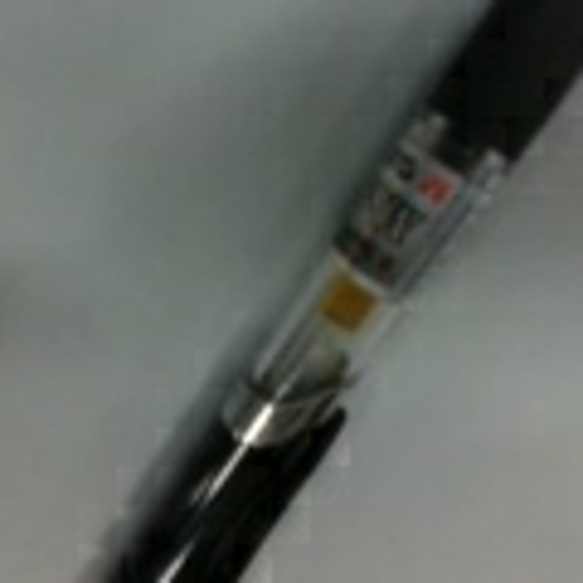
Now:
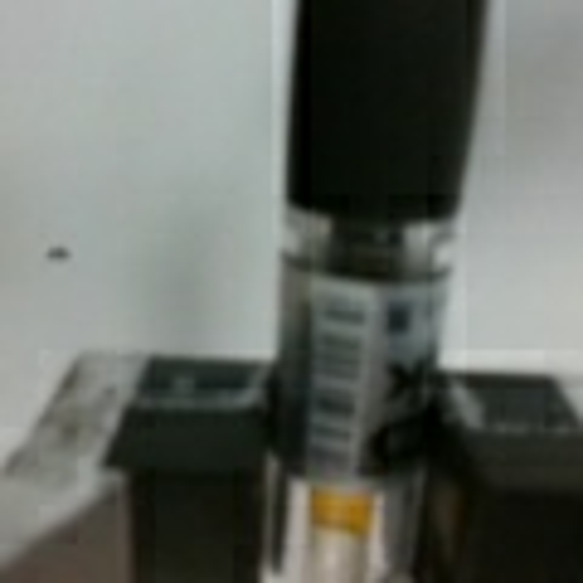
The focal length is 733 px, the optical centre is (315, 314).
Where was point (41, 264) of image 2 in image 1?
out of view
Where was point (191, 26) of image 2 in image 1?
out of view
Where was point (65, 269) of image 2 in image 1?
out of view
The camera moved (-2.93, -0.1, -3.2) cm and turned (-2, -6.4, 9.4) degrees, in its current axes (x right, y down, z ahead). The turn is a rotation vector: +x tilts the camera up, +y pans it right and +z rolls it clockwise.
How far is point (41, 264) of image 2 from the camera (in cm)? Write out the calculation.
Match in image 1: out of view, so can't triangulate
Depth by eye: about 12.6 cm
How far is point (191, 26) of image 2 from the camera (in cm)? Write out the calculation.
Match in image 1: out of view, so can't triangulate
Depth by eye: about 10.9 cm
